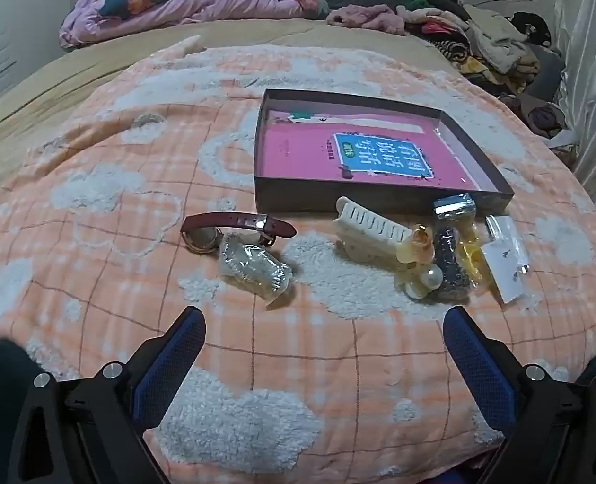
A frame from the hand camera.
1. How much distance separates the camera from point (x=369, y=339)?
Point (x=369, y=339) sits about 21.0cm away.
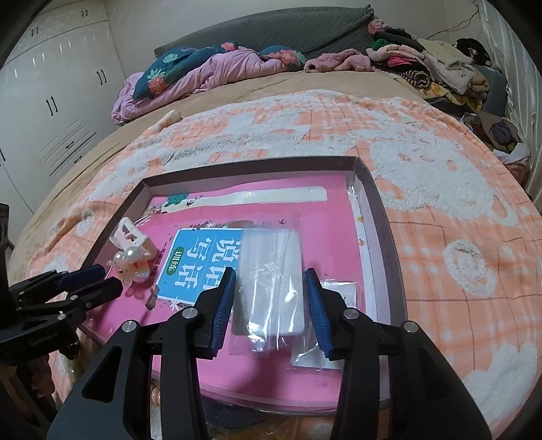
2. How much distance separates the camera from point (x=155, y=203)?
Point (x=155, y=203) sits about 27.8cm away.
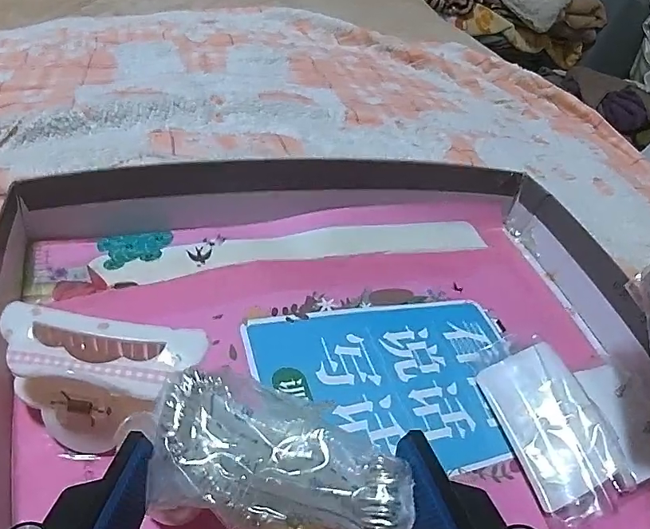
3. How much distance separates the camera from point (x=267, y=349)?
Point (x=267, y=349) sits about 19.2cm away.
